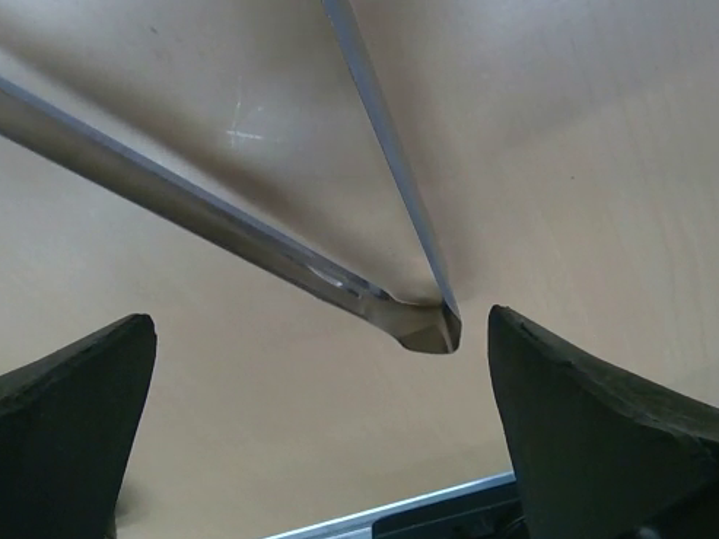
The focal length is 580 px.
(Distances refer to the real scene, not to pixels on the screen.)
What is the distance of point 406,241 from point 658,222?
0.287ft

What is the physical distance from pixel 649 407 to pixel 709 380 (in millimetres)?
217

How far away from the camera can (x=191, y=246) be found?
196mm

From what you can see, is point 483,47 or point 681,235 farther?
point 681,235

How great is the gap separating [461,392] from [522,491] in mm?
135

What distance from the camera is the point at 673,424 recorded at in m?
0.08

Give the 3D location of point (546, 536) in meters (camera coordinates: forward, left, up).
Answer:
(0.110, -0.035, -0.050)

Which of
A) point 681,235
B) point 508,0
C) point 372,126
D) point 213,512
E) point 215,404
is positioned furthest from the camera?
point 213,512

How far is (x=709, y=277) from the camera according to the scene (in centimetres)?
22.1

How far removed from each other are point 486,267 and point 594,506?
12.7 cm

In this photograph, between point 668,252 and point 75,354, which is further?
point 668,252

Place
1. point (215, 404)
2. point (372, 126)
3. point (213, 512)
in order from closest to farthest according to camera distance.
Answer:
point (372, 126) < point (215, 404) < point (213, 512)

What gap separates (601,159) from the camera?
0.18 meters

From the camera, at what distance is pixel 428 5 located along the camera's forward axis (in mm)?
148

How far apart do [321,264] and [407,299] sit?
0.122 feet

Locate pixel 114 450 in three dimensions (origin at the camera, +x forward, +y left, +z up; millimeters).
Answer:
(121, 52, -39)

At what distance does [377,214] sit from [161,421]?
149 millimetres

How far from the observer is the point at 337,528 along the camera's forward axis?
340mm

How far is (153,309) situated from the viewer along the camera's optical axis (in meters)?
0.21

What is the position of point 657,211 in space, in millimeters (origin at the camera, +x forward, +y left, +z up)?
(198, -101, 20)

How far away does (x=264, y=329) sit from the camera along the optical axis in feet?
0.74

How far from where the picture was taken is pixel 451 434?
281mm

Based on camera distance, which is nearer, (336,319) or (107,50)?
(107,50)
